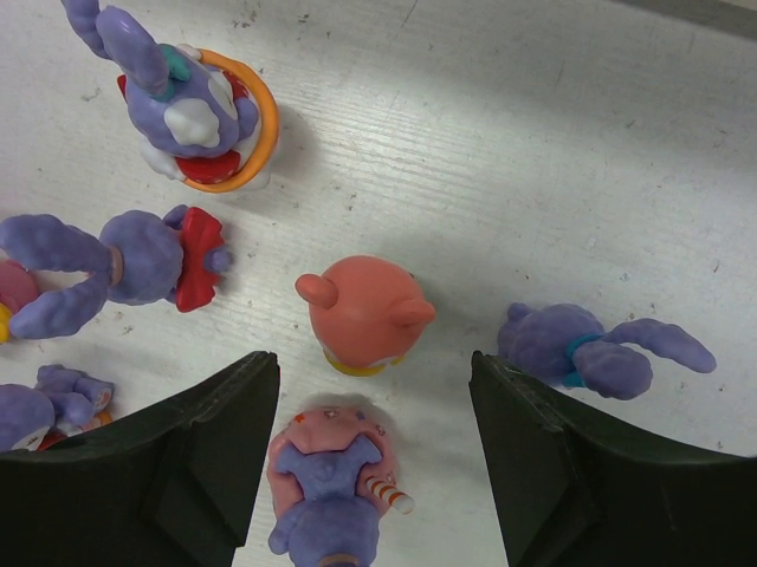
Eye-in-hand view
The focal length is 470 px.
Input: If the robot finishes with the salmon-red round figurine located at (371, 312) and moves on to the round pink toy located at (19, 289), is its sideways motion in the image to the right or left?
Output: left
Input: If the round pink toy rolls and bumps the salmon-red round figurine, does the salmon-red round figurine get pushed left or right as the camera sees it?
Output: right
